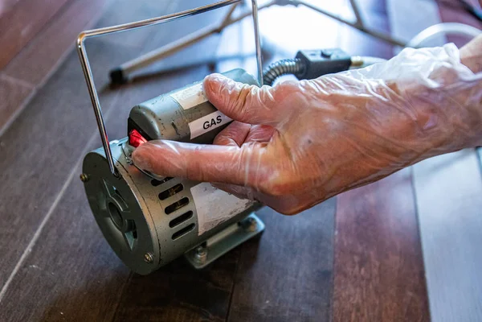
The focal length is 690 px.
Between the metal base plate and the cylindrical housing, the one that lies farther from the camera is the metal base plate.
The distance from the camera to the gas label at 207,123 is 20 inches.
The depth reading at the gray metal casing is 20 inches.
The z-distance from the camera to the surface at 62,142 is 28 inches.
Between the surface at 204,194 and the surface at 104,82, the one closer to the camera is the surface at 204,194.
